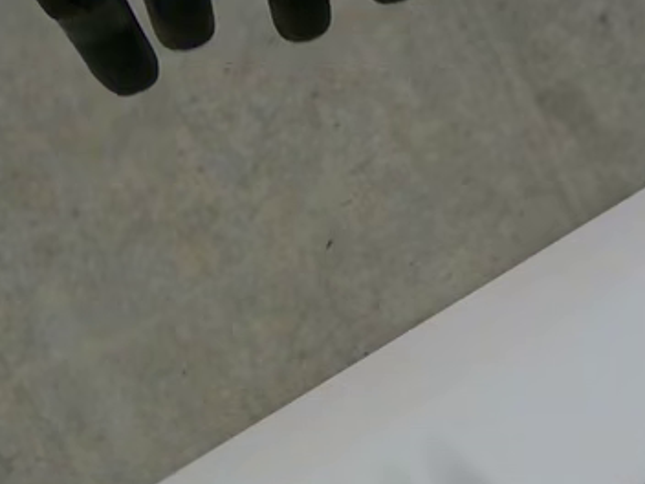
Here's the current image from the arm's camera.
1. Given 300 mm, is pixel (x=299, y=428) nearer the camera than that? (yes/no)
No.
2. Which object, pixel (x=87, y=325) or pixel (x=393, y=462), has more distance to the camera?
pixel (x=87, y=325)
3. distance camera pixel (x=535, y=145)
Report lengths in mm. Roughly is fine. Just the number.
618
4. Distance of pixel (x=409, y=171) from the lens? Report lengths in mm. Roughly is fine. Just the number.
608
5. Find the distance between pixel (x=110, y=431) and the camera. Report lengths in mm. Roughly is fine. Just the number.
600
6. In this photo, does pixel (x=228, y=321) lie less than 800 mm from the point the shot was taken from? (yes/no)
Yes.
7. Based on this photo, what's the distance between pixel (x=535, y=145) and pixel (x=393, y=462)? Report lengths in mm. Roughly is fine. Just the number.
332
